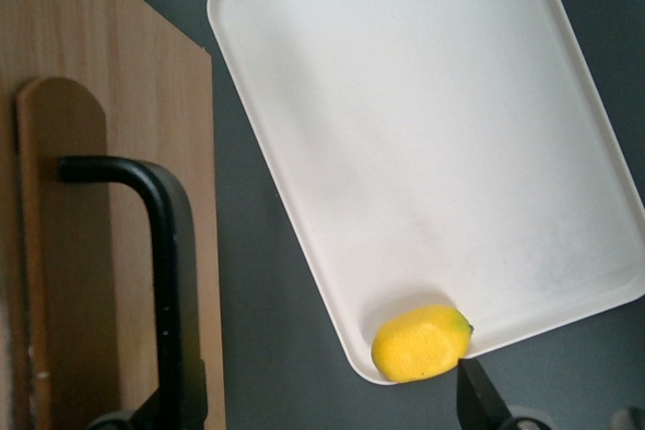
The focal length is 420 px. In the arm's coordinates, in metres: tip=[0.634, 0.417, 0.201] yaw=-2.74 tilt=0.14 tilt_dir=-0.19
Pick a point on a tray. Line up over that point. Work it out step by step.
Tray: at (421, 100)
Where the gripper would land: (373, 269)
Error right in the image: about 0.044 m
Error up in the image: about 0.143 m
Image right, in the arm's axes = (cos(yaw), sin(yaw)) = (cos(-2.74), sin(-2.74)) = (-0.920, -0.391)
Image up, in the arm's axes = (-sin(yaw), cos(yaw)) = (0.391, -0.920)
Move = error right * image right + error up * image up = 0.044 * (-0.920, -0.391) + 0.143 * (0.391, -0.920) = (0.015, -0.149) m
Goal = tip + move = (0.634, 0.417) + (0.015, -0.149) = (0.649, 0.268) m
Distance to move = sqrt(0.015^2 + (-0.149)^2) = 0.150 m
Already lined up (within 0.02 m)? 0.150 >= 0.02, so no
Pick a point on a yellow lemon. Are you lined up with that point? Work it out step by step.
Yellow lemon: at (423, 341)
Where the gripper would land: (373, 269)
Error right in the image: about 0.042 m
Error up in the image: about -0.049 m
Image right, in the arm's axes = (cos(yaw), sin(yaw)) = (cos(-2.74), sin(-2.74)) = (-0.920, -0.391)
Image up, in the arm's axes = (-sin(yaw), cos(yaw)) = (0.391, -0.920)
Move = error right * image right + error up * image up = 0.042 * (-0.920, -0.391) + (-0.049) * (0.391, -0.920) = (-0.058, 0.029) m
Goal = tip + move = (0.634, 0.417) + (-0.058, 0.029) = (0.576, 0.446) m
Distance to move = sqrt((-0.058)^2 + 0.029^2) = 0.065 m
Lined up (within 0.02 m)? 0.065 >= 0.02, so no
